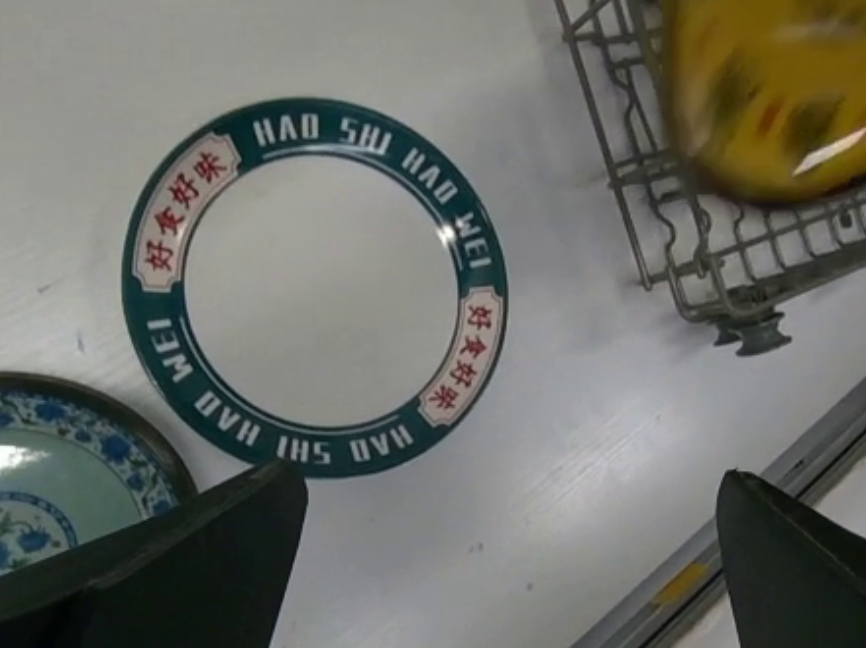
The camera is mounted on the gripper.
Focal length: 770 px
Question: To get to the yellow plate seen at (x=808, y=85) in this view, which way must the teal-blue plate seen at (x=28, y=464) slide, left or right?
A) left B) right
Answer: B

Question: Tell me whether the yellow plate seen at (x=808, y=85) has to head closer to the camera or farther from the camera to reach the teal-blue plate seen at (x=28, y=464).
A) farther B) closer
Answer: A

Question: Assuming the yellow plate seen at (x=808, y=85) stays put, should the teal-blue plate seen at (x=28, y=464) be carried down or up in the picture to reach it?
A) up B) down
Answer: A

